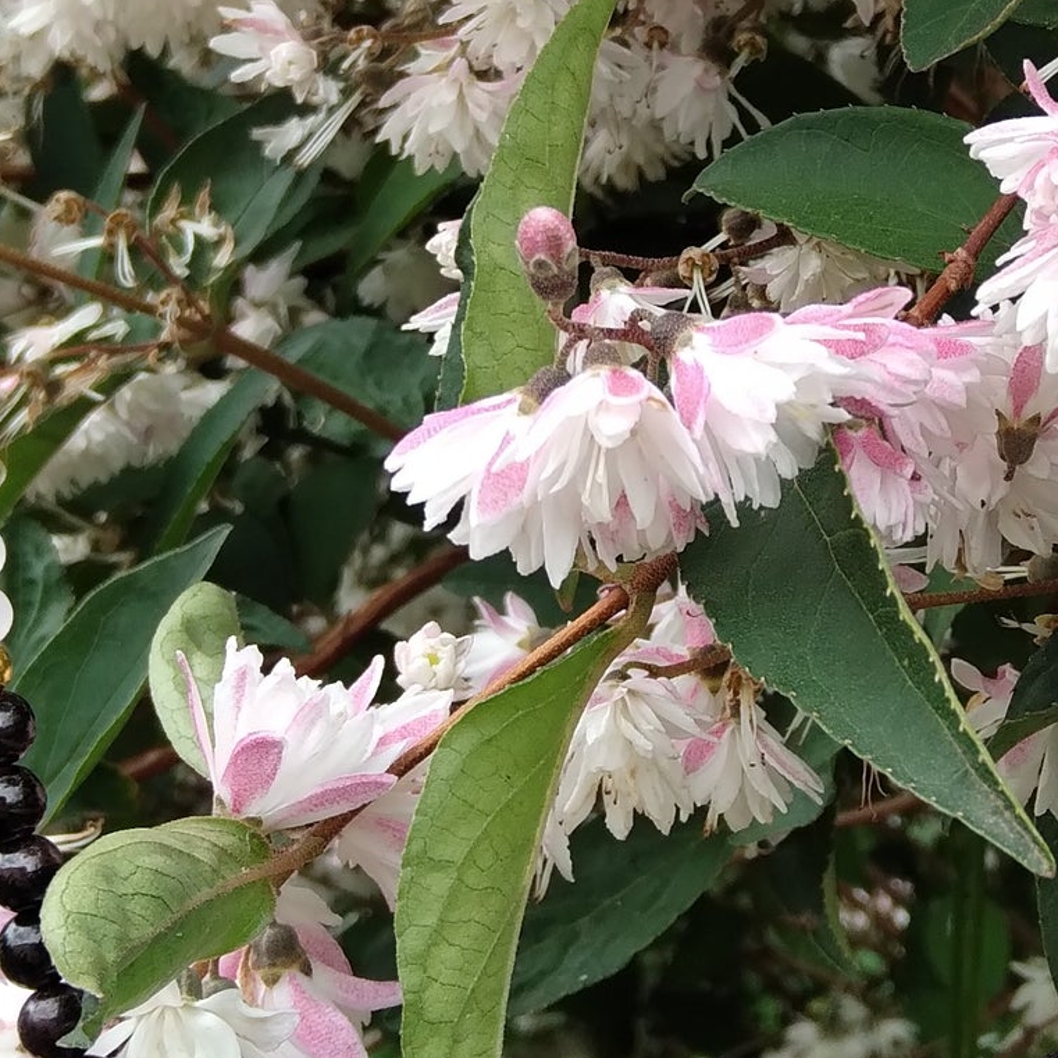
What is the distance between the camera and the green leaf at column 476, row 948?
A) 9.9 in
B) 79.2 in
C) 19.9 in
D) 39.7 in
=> A
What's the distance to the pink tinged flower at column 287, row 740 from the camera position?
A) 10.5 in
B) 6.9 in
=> A
